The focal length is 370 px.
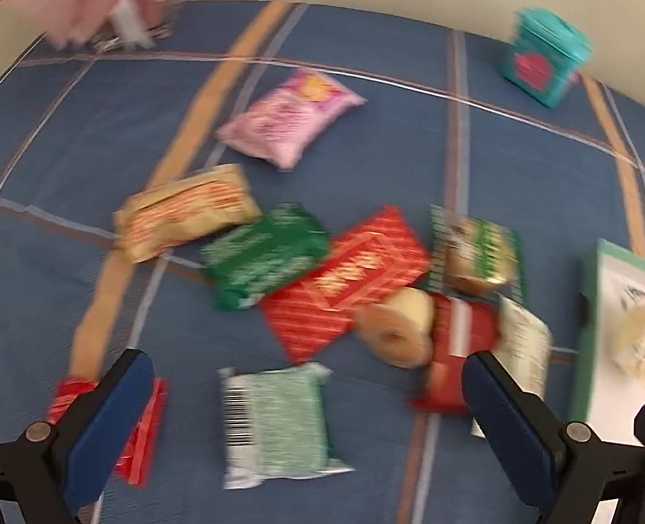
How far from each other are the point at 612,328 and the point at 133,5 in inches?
21.32

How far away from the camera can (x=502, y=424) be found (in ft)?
0.27

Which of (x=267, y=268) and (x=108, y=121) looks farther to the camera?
(x=108, y=121)

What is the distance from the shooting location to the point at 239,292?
20.9cm

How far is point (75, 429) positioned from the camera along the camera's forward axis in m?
0.06

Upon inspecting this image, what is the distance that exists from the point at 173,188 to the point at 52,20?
237 millimetres

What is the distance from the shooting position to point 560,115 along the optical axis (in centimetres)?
32.5

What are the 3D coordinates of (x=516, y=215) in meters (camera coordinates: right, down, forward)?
(0.156, -0.036, 0.269)

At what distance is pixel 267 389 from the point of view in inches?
7.52

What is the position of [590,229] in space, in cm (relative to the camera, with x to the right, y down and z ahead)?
(23.7, -2.6, 26.5)

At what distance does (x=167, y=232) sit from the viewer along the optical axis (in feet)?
0.75

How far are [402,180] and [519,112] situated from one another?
0.17 m

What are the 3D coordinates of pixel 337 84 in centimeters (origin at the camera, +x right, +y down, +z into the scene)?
(1.4, -15.0, 29.0)

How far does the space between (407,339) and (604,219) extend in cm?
23.9

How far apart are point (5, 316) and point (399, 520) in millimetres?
323

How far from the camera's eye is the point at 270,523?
0.584 feet

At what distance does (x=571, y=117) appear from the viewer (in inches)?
12.84

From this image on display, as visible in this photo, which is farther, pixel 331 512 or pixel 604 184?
pixel 604 184

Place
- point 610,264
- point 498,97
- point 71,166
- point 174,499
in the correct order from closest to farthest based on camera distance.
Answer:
1. point 174,499
2. point 610,264
3. point 71,166
4. point 498,97

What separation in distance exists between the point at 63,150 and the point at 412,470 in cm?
39.7

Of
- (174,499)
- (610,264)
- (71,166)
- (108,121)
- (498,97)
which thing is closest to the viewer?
(174,499)

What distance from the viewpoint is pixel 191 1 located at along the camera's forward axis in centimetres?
41.1

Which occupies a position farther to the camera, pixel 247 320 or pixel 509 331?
pixel 247 320
